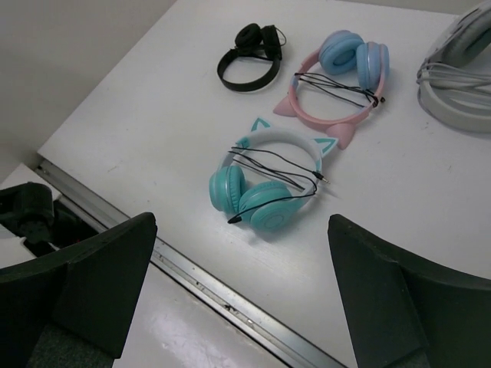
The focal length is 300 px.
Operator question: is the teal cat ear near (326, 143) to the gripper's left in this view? no
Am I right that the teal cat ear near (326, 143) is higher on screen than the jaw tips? yes
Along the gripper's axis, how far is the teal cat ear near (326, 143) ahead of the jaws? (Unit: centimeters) 31.8
